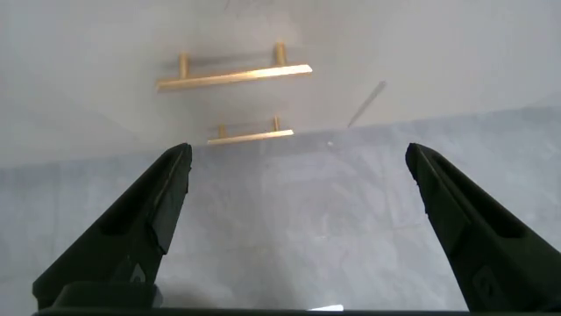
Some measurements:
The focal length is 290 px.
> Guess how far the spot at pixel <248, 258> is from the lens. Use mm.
684 millimetres
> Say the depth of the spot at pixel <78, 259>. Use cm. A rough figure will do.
7 centimetres
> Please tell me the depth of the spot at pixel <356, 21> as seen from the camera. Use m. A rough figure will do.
0.27 metres
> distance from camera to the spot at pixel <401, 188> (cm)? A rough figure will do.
69 centimetres
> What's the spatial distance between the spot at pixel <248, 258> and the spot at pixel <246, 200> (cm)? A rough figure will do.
14 centimetres
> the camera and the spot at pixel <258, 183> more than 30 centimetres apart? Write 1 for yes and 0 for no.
1
